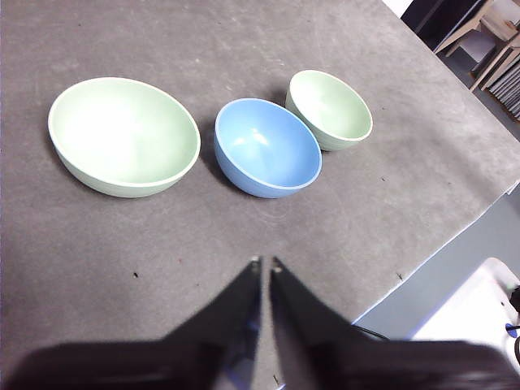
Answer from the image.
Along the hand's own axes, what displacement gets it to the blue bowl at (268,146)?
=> Right 0.2 cm, down 3.9 cm, forward 37.4 cm
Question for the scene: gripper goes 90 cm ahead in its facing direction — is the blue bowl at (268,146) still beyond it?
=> No
